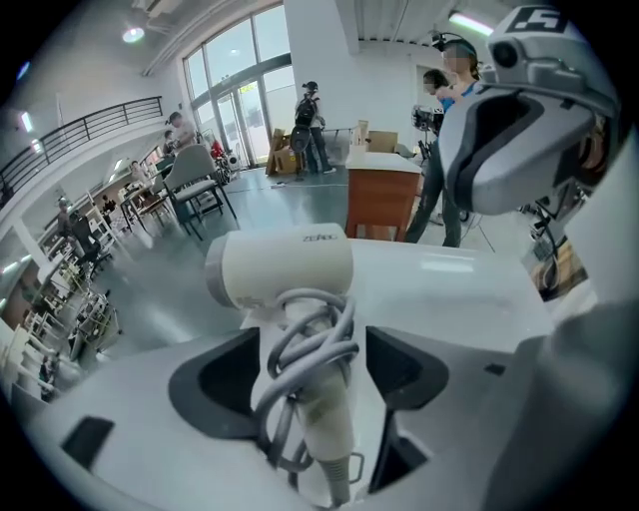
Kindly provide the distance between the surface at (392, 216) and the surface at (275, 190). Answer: 1.72m
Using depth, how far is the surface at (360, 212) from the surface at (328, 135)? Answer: 2.52m
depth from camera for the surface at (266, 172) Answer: 2.81m
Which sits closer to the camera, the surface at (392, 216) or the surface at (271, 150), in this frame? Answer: The surface at (392, 216)
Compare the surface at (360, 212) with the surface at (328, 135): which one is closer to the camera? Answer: The surface at (360, 212)
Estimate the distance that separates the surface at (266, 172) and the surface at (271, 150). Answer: 0.47m
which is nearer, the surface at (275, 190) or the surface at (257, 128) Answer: The surface at (275, 190)
